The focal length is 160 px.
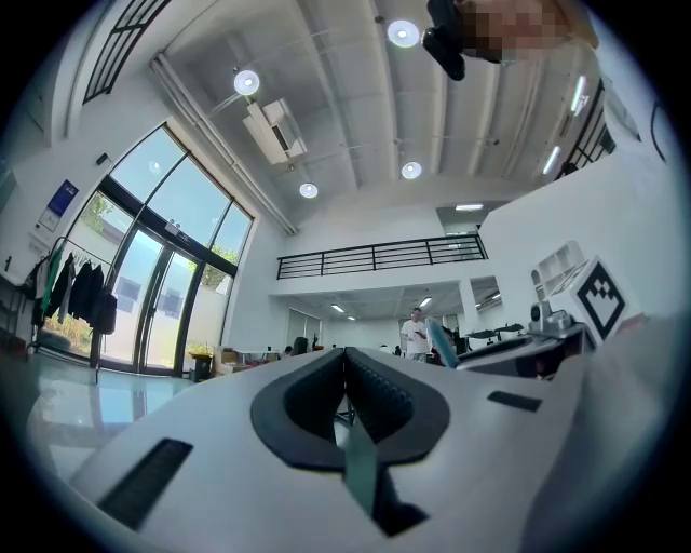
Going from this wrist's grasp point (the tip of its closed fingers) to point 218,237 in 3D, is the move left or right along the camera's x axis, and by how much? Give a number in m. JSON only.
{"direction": "left", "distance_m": 2.995}

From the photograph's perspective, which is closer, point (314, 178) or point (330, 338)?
point (314, 178)

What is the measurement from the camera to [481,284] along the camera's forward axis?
387.7cm

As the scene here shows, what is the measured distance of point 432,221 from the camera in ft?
14.10

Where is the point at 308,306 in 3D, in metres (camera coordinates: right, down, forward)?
(-1.477, 1.515, 6.760)

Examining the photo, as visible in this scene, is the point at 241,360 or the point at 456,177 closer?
the point at 241,360

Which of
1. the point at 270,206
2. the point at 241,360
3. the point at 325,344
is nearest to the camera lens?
the point at 241,360

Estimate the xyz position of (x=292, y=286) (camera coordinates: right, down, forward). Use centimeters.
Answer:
(-145.5, 46.1, 452.8)

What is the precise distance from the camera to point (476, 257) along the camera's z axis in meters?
3.88

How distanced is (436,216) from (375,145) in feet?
9.11

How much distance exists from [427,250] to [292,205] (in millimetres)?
4903

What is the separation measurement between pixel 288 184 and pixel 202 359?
535.5 cm

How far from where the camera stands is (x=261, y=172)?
163.83 inches

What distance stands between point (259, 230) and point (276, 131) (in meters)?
2.67

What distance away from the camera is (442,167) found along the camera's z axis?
4.52 metres

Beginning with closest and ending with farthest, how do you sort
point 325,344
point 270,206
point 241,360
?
point 241,360 < point 270,206 < point 325,344

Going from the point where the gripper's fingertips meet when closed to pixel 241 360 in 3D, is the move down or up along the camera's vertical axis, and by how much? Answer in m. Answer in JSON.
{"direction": "down", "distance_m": 1.871}

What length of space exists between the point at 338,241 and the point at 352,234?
0.46 m

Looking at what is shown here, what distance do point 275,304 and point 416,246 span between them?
14.662 feet

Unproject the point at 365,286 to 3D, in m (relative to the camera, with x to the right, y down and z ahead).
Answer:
(0.559, 0.400, 4.003)

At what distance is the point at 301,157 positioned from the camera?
163.11 inches

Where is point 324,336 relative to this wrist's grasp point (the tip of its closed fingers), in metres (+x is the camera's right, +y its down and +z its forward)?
(-0.981, 3.411, 8.070)

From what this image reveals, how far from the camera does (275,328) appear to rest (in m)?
4.67

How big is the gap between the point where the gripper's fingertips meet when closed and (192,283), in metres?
3.97

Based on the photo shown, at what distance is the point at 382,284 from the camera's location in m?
3.91

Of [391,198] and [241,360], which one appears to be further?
[391,198]

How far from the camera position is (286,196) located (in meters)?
5.31
